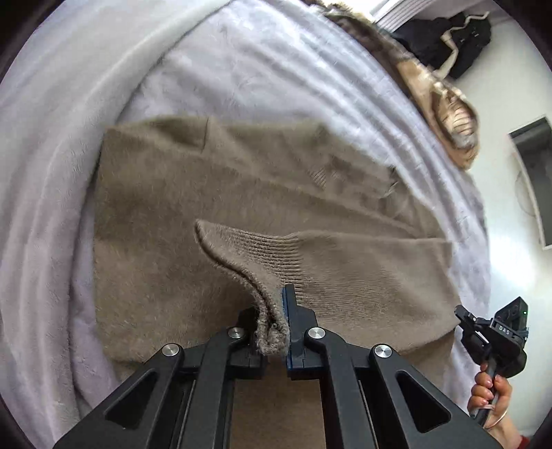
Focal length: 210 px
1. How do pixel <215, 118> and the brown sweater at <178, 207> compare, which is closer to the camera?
The brown sweater at <178, 207>
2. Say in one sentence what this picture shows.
A black gripper holds a bunched fold of a greyish-brown garment on top of a pale grey cloth.
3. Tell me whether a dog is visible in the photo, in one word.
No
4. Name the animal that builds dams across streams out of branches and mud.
The beaver
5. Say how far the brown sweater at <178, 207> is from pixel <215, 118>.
8.2 cm
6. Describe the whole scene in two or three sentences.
A black gripper is pinching a greyish-brown knitted garment that lies on a pale, wrinkled grey cloth. Part of the garment is folded over and bunched up where the jaws hold it. At the right edge, a hand is visible near another black device that seems to be holding the garment's edge.
